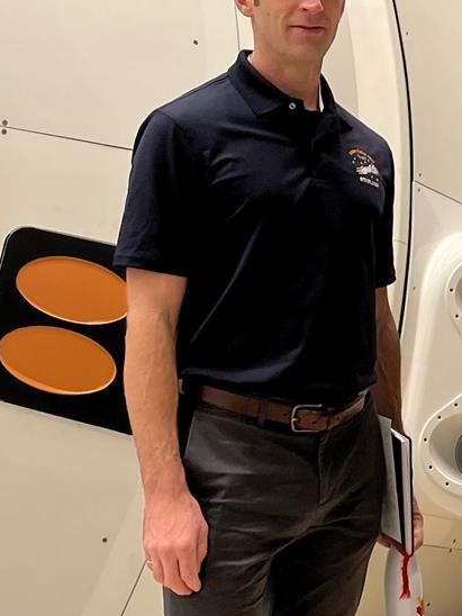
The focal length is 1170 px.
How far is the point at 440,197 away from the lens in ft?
9.78

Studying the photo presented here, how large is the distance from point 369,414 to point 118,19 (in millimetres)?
1292

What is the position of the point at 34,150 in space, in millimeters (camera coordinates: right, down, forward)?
(-428, -341, 2586)

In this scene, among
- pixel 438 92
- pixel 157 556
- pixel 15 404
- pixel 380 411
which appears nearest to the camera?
pixel 157 556

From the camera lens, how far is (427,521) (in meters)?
2.96

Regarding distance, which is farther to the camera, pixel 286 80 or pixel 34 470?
pixel 34 470

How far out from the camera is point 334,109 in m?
1.73

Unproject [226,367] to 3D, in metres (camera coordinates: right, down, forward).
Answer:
(-0.01, 0.08, 1.63)

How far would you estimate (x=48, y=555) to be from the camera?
8.53 ft

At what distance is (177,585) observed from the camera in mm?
1574

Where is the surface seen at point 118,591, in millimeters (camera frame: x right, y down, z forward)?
(-259, 653, 2648)

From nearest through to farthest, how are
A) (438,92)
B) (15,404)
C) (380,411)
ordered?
(380,411), (15,404), (438,92)

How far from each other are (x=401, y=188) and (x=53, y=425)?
1.02 meters

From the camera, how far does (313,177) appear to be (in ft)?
5.37

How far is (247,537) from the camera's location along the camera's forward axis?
1.60m

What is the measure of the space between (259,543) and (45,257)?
115 centimetres

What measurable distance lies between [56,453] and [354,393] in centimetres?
107

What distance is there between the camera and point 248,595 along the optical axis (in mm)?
1611

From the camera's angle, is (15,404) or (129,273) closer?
(129,273)

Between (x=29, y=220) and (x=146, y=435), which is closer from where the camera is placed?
(x=146, y=435)

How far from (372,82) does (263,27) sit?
1327 mm

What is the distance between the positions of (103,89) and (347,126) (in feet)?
3.38

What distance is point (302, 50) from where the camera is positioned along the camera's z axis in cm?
160
